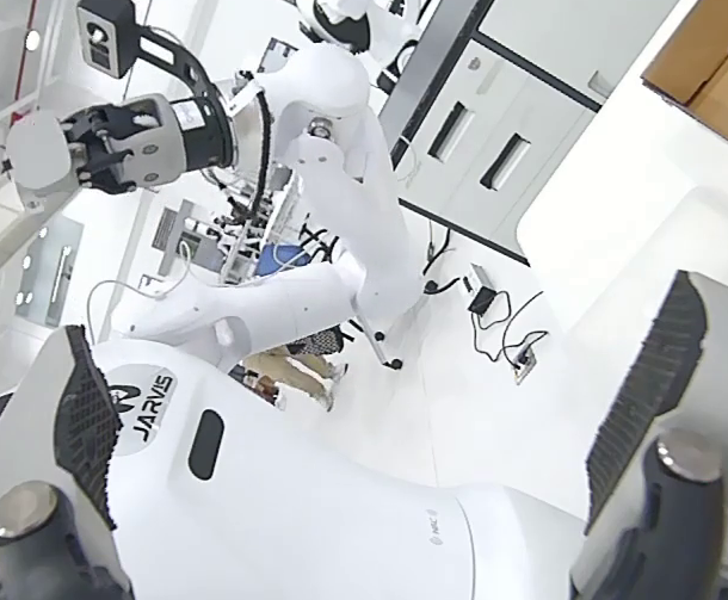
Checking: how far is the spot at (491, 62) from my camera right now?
0.992m
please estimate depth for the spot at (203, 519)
0.414m
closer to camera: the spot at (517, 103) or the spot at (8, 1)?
The spot at (517, 103)
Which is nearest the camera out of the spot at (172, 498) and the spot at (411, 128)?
The spot at (172, 498)
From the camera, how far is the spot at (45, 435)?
0.097m
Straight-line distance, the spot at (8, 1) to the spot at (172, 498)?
5.375m
